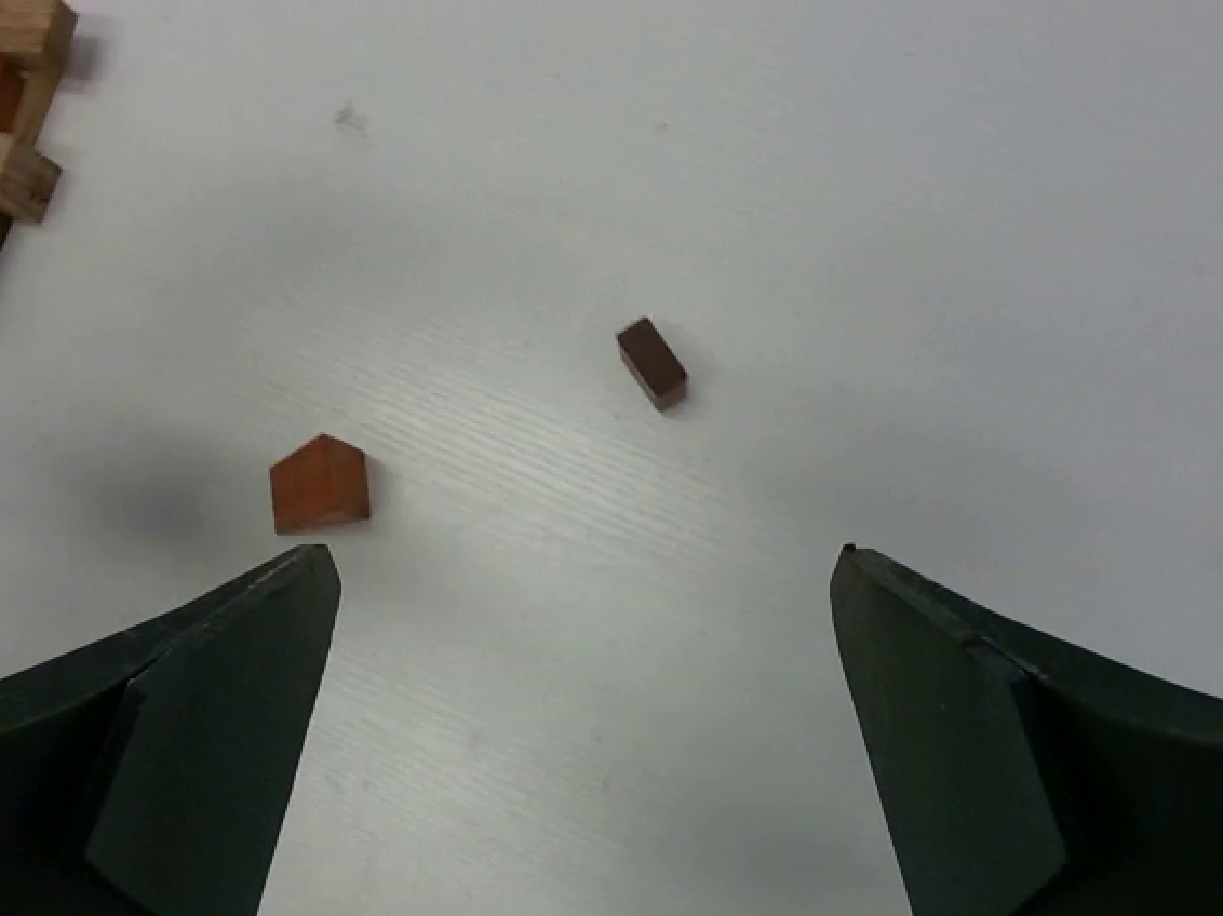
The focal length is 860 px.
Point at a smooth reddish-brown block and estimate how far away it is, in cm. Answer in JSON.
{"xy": [318, 482], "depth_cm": 33.4}
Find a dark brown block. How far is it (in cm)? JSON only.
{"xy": [651, 361], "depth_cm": 31.7}
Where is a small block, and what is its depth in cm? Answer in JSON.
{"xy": [27, 29], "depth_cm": 37.6}
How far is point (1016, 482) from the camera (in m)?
0.32
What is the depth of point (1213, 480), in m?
0.32
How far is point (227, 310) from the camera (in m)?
0.37
